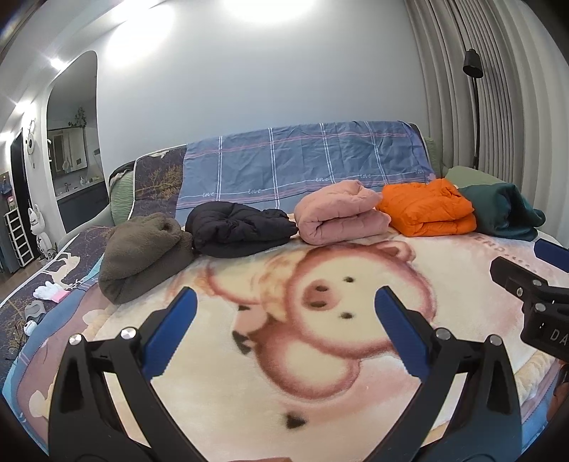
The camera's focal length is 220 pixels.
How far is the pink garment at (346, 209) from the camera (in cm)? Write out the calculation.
Real span ~ 19.2 cm
Endpoints: (296, 221), (377, 203)
Span in the image = sqrt((377 - 296)**2 + (221 - 203)**2) = 83 px
Depth = focal length * real span / span in the image = 220 * 19.2 / 83 = 50.9 cm
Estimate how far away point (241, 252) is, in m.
0.479
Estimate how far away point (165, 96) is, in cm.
122.3
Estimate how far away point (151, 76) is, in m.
1.151
